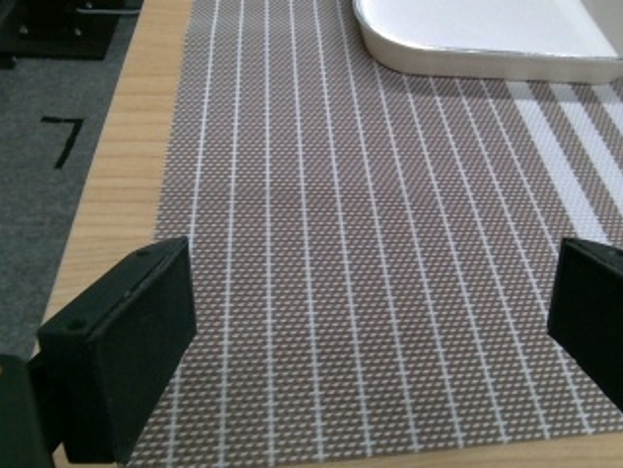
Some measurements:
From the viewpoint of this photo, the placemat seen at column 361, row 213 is 15.2cm away.
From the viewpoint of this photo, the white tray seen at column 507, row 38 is 21.9cm away.
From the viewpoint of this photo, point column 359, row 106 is 18.3cm away.
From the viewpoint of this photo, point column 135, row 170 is 15.8cm away.
